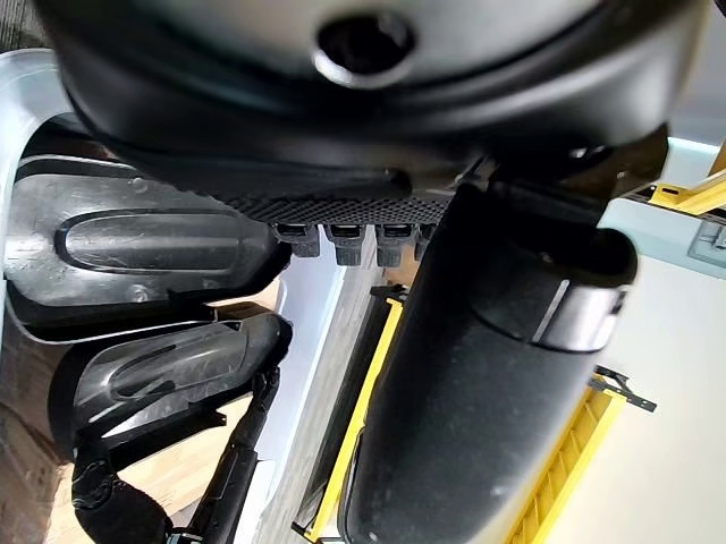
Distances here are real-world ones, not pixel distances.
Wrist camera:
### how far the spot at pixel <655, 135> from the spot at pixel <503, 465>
6.5 cm

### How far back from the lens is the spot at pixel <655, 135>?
5.1 cm

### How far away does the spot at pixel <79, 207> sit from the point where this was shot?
30.4 cm

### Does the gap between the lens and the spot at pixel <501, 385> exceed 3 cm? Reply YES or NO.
YES

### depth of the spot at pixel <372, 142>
5.1 cm

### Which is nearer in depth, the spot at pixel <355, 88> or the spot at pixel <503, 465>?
the spot at pixel <355, 88>

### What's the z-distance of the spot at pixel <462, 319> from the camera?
6.2 cm

